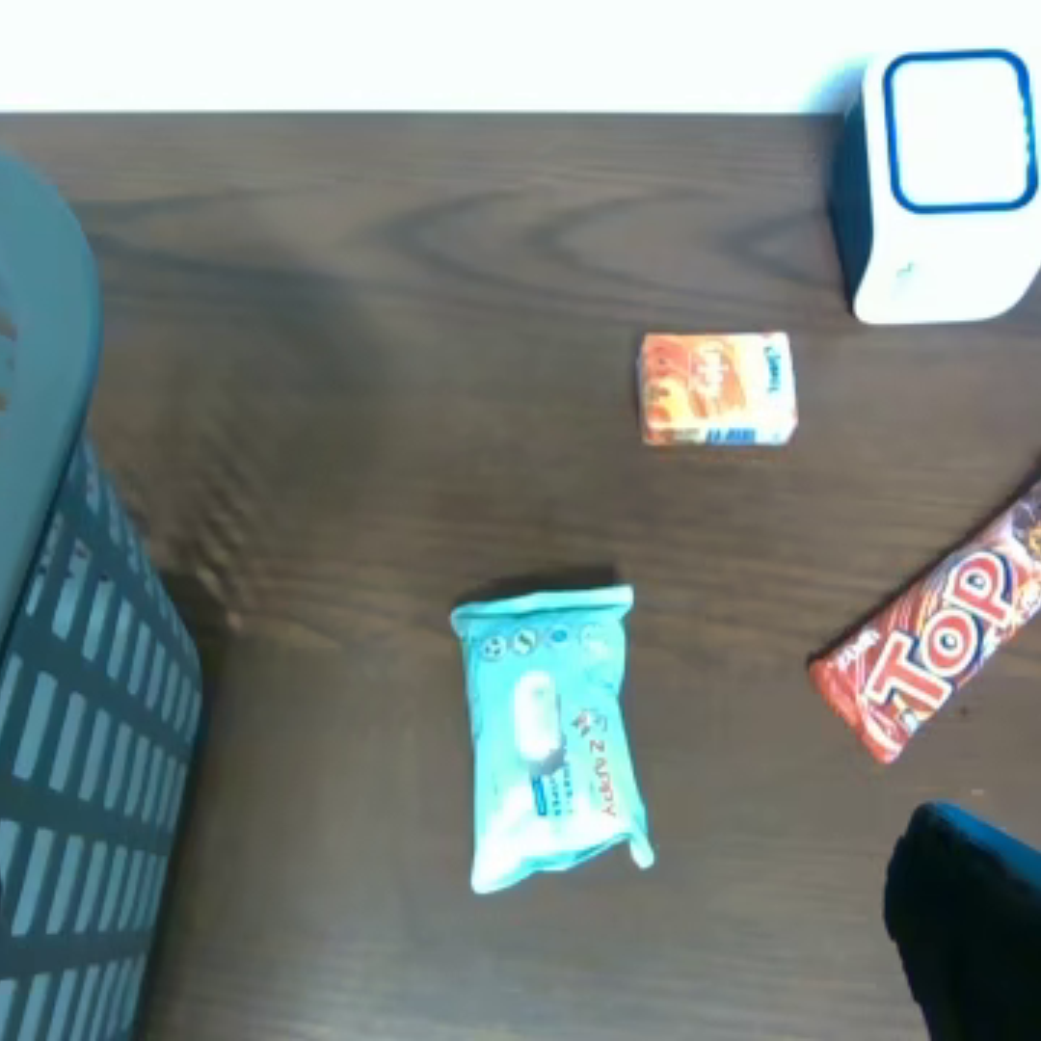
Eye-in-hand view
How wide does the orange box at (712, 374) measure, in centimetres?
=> It measures about 7.6 centimetres.
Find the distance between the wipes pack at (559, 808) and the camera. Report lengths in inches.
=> 15.4 inches or so.
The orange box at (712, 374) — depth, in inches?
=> Maybe 18.8 inches.
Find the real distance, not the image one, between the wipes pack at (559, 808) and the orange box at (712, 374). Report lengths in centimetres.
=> Around 23.0 centimetres.
